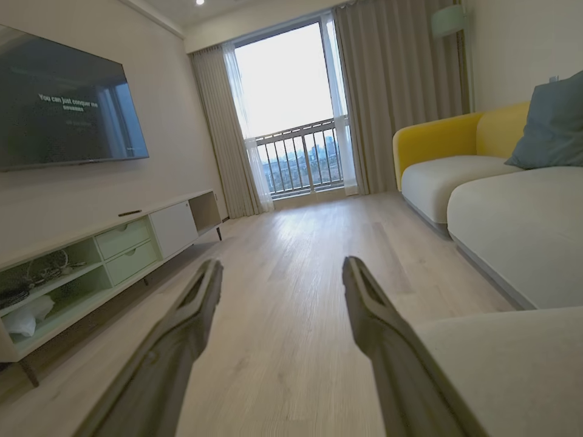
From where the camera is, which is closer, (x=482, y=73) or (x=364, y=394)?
(x=364, y=394)

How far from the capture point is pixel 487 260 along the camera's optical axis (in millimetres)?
1138

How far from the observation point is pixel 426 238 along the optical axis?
5.817ft

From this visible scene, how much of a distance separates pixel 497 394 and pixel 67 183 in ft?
6.817

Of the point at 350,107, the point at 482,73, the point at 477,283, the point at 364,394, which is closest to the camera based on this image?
the point at 364,394

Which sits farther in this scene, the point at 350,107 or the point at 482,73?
the point at 350,107

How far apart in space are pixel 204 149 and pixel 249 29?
1433mm

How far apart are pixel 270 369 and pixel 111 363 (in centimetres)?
69.5

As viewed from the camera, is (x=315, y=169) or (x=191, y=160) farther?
(x=315, y=169)

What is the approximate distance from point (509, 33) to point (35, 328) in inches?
139.57

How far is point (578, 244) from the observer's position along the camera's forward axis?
67.6cm

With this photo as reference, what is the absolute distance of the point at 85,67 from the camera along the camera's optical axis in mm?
1868

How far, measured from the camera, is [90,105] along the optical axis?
184.4cm

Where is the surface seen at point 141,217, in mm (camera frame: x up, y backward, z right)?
(4, -1740, -893)

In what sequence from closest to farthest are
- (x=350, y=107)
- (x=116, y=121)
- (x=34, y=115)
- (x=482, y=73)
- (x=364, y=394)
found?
1. (x=364, y=394)
2. (x=34, y=115)
3. (x=116, y=121)
4. (x=482, y=73)
5. (x=350, y=107)

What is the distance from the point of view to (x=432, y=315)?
1.066m

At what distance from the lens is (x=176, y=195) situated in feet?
8.896

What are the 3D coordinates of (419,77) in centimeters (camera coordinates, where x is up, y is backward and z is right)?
(150.0, -322.4, 136.1)

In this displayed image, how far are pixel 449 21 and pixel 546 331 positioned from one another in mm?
3513

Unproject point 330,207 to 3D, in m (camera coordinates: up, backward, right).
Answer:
(0.116, -3.189, 0.405)

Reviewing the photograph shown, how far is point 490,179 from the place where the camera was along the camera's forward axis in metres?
1.373

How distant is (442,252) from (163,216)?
164.5 cm

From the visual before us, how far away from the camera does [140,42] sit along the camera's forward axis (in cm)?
263.9
